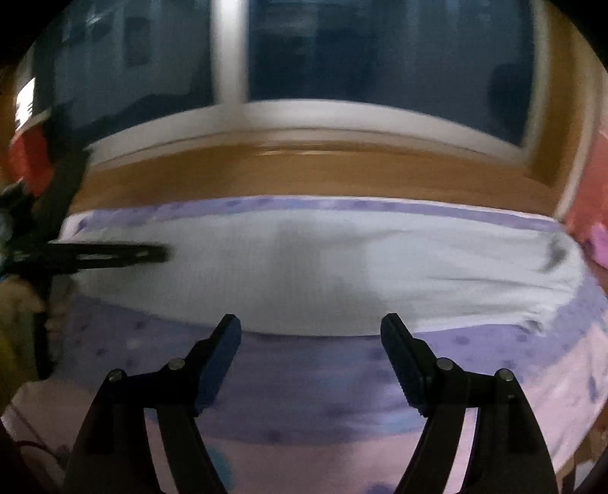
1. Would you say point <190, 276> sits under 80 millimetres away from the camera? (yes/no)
no
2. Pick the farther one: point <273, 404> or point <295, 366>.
point <295, 366>
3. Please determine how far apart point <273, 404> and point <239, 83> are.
417 millimetres
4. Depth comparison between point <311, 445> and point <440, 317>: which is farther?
point <440, 317>
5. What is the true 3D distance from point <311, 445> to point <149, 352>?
142 millimetres
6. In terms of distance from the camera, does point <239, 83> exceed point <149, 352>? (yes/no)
yes
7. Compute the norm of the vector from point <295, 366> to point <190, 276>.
131 millimetres
